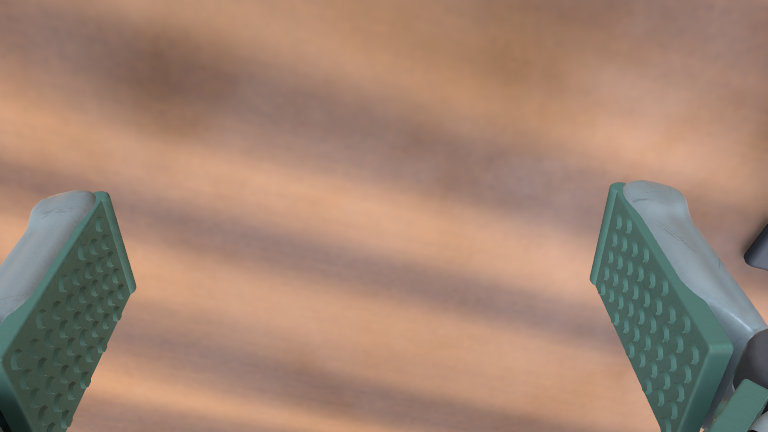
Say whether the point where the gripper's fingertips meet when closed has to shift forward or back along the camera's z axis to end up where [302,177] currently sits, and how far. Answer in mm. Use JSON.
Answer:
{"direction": "forward", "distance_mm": 31}

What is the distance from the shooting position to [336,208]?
17.3 cm

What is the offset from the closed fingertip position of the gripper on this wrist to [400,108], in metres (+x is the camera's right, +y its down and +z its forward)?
(0.008, -0.029, 0.021)

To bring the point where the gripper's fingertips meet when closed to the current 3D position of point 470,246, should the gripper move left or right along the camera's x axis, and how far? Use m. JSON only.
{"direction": "right", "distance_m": 0.028}

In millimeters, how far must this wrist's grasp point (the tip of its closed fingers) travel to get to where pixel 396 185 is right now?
36

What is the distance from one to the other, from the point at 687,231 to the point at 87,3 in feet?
0.42

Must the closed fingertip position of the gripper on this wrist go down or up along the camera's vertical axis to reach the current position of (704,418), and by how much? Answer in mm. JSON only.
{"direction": "down", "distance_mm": 28}

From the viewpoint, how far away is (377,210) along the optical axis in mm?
173

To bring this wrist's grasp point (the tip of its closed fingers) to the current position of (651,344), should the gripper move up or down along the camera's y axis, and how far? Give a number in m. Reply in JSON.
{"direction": "down", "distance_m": 0.018}

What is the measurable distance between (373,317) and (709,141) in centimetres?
10.1

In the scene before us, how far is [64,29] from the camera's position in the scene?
0.14 meters

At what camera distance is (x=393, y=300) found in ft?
0.63

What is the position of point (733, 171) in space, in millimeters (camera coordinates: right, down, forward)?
(89, -11, 169)

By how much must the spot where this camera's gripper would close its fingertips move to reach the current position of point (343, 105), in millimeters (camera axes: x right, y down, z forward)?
(-5, -30, 20)

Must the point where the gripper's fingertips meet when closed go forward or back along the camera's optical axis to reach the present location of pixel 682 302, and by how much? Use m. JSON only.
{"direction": "back", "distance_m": 0.035}

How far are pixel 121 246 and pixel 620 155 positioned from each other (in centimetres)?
11.8

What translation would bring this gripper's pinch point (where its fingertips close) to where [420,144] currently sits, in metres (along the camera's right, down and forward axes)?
(0.013, -0.021, 0.026)

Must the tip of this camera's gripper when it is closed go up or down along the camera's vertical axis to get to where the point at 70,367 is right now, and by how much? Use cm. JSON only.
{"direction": "down", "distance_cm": 2.2}

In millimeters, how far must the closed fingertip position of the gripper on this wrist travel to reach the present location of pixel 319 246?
46

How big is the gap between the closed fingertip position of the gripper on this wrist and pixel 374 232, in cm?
4.1
